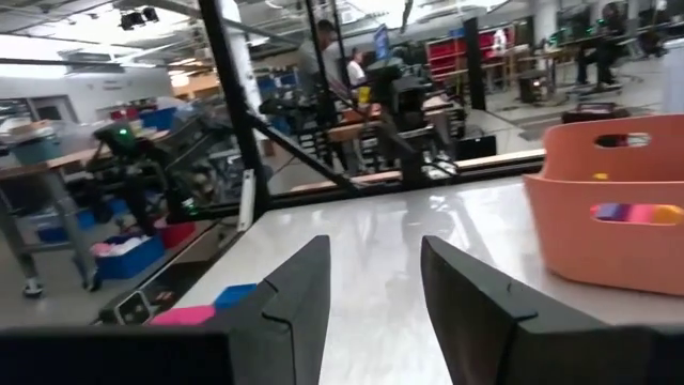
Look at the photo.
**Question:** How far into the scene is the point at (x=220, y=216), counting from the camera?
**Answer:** About 78.0 centimeters.

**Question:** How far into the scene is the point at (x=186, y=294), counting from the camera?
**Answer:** About 49.9 centimeters.

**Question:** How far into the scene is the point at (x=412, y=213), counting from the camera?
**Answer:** About 61.0 centimeters.

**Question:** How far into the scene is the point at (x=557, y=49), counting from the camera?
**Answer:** About 384.0 centimeters.

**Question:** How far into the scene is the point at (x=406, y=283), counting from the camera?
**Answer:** About 41.3 centimeters.

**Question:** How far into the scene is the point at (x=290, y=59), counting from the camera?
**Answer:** About 407.0 centimeters.

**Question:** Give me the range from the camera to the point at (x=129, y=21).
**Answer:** Looks like 379.3 centimeters.

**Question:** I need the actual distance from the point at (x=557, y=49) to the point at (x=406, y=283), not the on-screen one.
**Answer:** Estimated: 447.4 centimeters.

